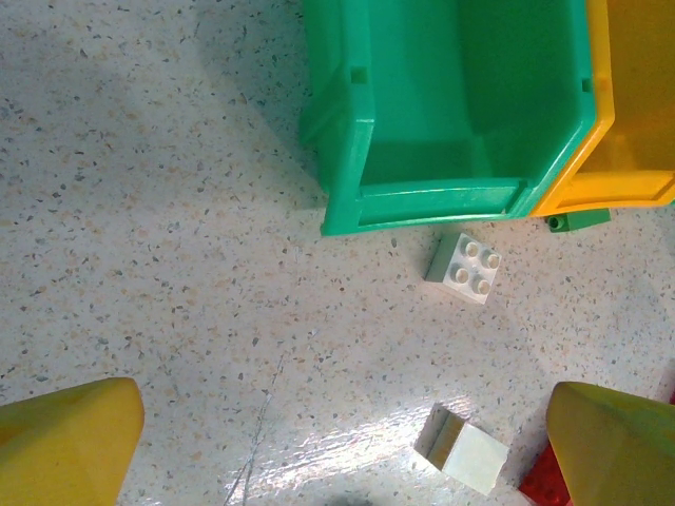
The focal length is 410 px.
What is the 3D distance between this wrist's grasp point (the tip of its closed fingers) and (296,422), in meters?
0.139

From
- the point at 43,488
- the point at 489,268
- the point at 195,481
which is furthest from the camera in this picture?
the point at 489,268

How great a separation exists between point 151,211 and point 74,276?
45mm

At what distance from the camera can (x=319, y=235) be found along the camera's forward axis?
0.736ft

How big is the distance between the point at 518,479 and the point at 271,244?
22.1cm

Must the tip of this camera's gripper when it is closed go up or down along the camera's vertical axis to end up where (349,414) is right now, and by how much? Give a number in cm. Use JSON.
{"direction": "down", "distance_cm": 5.6}

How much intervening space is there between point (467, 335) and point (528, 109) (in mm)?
135

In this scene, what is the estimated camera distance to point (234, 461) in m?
0.207

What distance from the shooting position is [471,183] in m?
0.206

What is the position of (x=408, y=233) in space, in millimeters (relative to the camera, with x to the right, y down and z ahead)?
(42, -11, 243)

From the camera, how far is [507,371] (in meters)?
0.264

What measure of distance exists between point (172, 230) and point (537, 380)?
0.805 ft

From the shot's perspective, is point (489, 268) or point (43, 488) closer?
point (43, 488)

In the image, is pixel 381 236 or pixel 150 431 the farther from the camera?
pixel 381 236

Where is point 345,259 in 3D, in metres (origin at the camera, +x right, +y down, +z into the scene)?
(0.004, 0.004, 0.229)

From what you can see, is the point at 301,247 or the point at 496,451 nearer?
the point at 301,247

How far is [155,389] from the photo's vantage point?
196 millimetres

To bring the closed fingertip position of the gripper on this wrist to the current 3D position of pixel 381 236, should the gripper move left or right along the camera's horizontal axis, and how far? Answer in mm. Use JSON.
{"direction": "right", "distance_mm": 24}

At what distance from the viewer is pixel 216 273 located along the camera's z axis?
0.677ft

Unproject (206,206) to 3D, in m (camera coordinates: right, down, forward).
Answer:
(-0.066, -0.023, 0.206)

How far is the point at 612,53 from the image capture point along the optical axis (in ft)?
0.939

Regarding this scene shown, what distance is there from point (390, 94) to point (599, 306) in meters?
0.211

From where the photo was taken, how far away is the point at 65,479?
0.228ft

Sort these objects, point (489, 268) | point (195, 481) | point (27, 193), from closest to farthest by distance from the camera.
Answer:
point (27, 193) → point (195, 481) → point (489, 268)

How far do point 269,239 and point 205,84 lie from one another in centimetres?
8.5

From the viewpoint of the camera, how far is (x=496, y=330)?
0.262 m

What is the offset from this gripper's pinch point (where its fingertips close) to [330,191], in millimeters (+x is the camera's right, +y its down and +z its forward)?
(-4, -61, 86)
